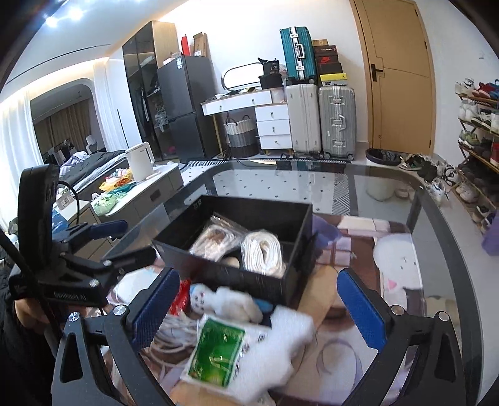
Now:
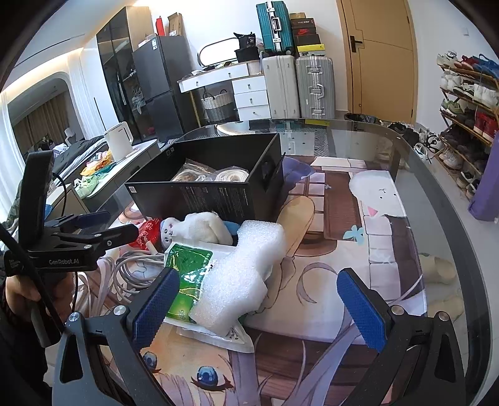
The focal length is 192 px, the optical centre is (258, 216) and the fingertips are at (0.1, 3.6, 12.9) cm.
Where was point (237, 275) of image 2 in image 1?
[270, 361]
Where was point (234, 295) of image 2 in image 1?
[266, 377]
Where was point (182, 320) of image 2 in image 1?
[214, 385]
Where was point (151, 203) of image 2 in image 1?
[179, 260]
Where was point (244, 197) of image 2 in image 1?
[279, 287]
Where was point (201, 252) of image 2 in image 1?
[234, 330]
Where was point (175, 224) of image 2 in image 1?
[206, 294]
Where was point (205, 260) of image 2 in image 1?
[238, 338]
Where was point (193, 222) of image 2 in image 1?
[227, 301]
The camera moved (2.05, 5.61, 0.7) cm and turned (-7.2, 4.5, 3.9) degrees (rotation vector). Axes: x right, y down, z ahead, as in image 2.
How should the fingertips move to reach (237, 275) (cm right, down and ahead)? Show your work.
In image 1: (270, 361)
Lens distortion: too large to triangulate
Depth by eye ≈ 12.0 cm
Right of the camera = (x - centre x) · depth / focal length = (237 - 258) · 12.0 / 192 = -1.3 cm
Down from the camera = (y - centre y) · depth / focal length = (275 - 216) · 12.0 / 192 = 3.7 cm
Offset = (right, down, depth) - fingertips = (-1.3, 3.7, 12.0) - (0.1, 3.6, 12.9) = (-1.4, 0.1, -0.9) cm
Between the fingers? yes
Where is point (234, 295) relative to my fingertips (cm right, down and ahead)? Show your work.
In image 1: (266, 377)
Lens distortion: too large to triangulate
Depth by eye ≈ 11.1 cm
Right of the camera ≈ -1.5 cm
Down from the camera ≈ 4.9 cm
Offset = (right, down, depth) - fingertips = (-1.5, 4.9, 11.1) - (0.1, 3.6, 12.9) = (-1.6, 1.3, -1.8) cm
Between the fingers? yes
